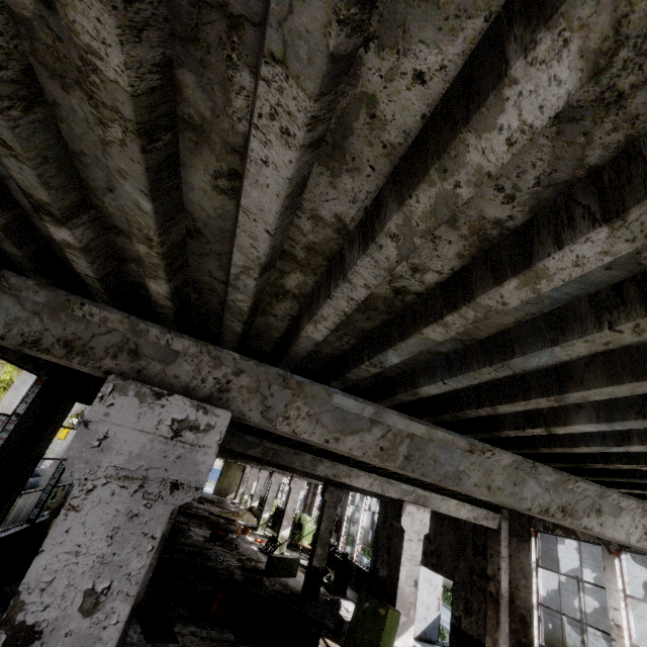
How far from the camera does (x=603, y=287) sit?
138 centimetres

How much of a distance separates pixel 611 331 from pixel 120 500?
8.72 feet

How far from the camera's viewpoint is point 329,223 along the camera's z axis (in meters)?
1.46

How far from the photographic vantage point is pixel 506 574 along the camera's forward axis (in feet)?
28.6

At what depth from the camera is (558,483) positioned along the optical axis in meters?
3.00

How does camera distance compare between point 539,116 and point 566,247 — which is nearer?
point 539,116

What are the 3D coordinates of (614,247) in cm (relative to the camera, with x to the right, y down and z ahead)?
(90, -24, 100)

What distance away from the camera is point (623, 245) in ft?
3.25

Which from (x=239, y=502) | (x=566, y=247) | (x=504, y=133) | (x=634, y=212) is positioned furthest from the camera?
(x=239, y=502)

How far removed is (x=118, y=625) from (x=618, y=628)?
30.8 feet

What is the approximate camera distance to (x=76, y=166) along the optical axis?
61.3 inches

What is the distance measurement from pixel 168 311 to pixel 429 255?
1.95 m

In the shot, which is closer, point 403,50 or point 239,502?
point 403,50

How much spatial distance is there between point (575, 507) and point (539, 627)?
25.4 ft

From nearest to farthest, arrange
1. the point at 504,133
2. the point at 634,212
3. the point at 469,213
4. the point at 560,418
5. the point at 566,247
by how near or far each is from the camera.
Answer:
the point at 504,133 → the point at 634,212 → the point at 566,247 → the point at 469,213 → the point at 560,418

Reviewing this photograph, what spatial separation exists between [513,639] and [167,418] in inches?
430

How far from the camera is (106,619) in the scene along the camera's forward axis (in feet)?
5.61

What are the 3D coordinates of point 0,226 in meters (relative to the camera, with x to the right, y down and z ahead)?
(-1.98, -0.59, 1.98)

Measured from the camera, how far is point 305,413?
2514 mm

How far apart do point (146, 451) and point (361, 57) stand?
7.44 feet

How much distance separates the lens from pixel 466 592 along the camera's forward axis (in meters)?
9.66

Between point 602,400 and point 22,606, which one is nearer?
point 22,606

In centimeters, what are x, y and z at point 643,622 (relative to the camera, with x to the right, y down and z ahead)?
(1294, 1208, 1308)
